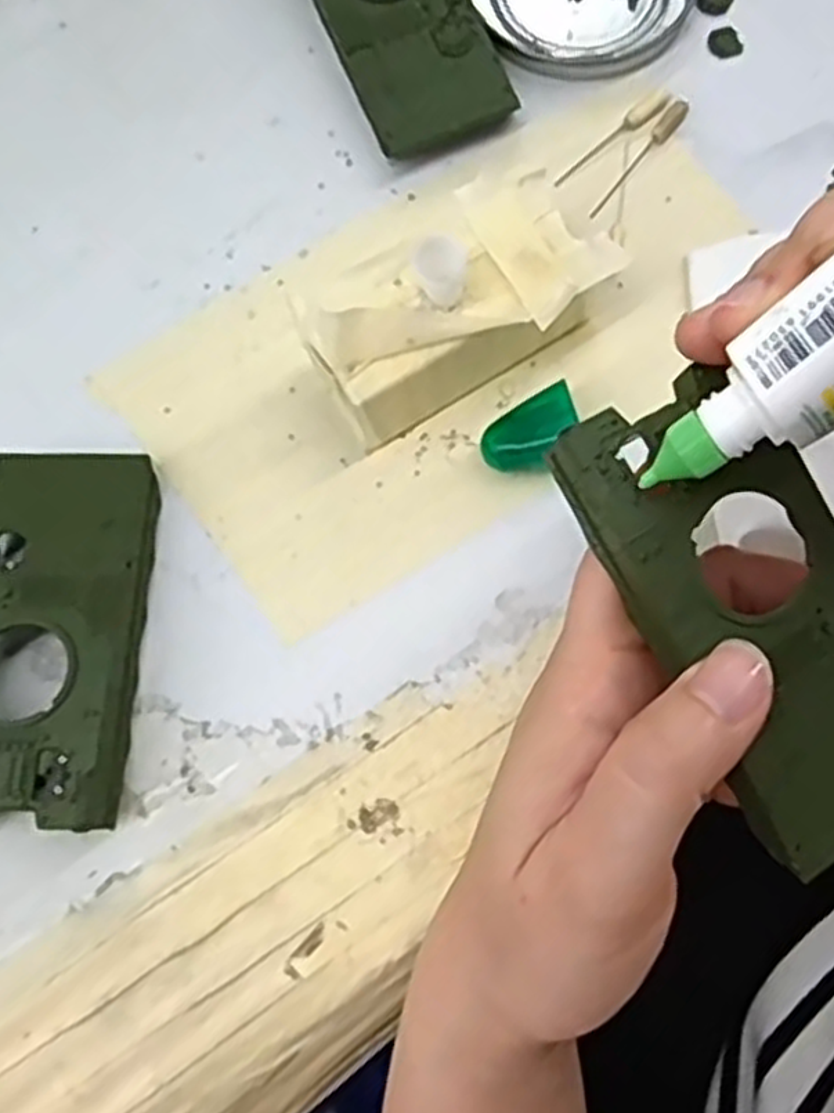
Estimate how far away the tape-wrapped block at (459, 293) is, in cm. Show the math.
Opposite edges: (342, 407), (617, 241)
Physical size ≈ 9.2 cm
Size in the image = √((617 - 342)² + (407 - 241)²) = 321 px
Focal length ≈ 970 px
Depth = focal length · physical size / size in the image = 970 · 9.2 / 321 = 27.8 cm
